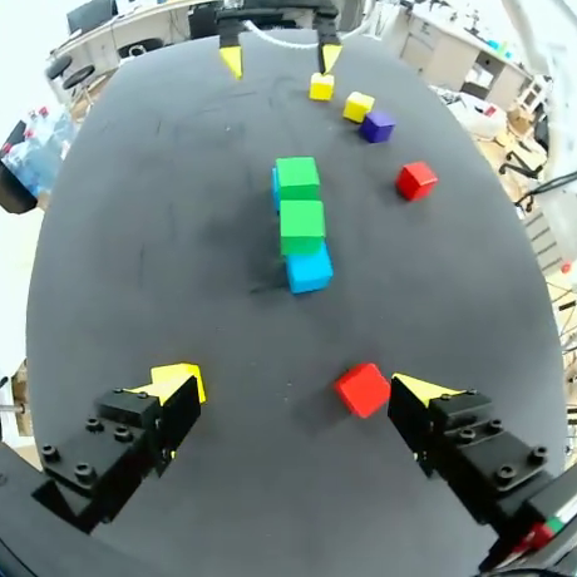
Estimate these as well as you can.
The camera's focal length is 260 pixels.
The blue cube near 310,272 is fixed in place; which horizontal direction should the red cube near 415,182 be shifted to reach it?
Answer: left
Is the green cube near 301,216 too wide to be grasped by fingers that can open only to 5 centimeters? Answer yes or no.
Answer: no
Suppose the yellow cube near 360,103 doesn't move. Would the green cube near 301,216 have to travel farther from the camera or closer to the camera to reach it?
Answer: farther
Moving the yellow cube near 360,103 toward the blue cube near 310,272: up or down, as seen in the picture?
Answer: down
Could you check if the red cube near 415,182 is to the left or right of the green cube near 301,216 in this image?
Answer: right
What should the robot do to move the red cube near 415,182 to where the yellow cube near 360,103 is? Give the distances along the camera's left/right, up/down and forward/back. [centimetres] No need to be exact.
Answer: left: 4, up: 13, forward: 4
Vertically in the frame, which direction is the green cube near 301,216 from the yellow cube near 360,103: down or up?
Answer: down
